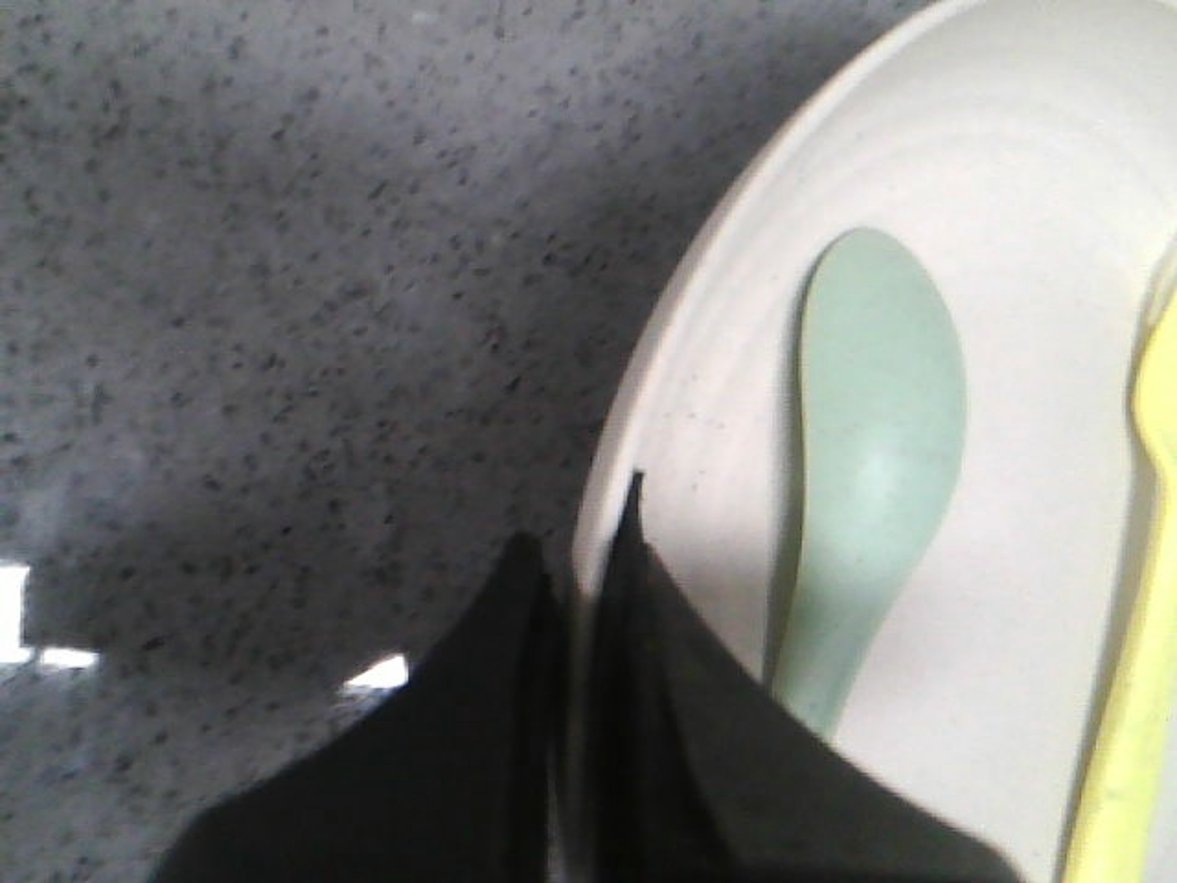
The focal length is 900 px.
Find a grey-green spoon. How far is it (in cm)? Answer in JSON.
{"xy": [879, 348], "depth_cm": 16.8}
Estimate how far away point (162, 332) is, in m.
0.165
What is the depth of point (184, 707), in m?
0.164
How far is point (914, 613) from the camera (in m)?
0.179
